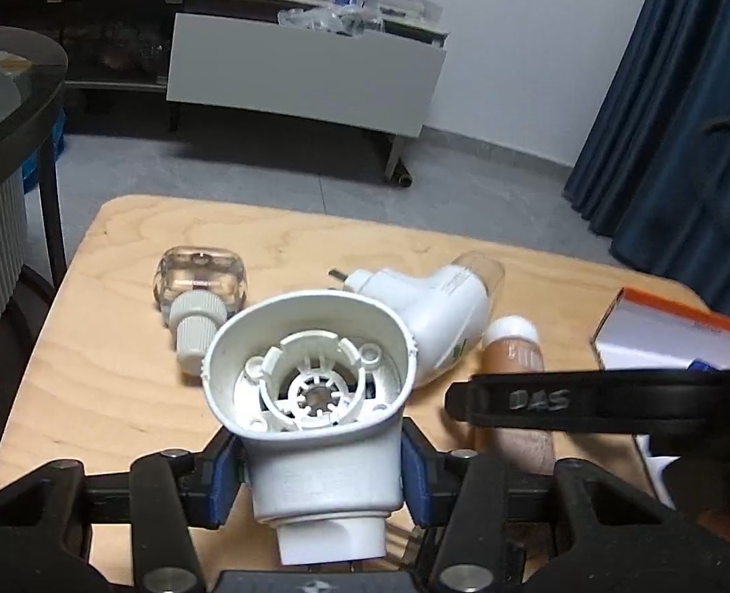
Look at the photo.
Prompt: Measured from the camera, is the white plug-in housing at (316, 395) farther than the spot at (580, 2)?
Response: no

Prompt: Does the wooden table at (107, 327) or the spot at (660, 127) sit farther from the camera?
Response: the spot at (660, 127)

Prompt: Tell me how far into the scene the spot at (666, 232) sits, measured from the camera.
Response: 132 centimetres

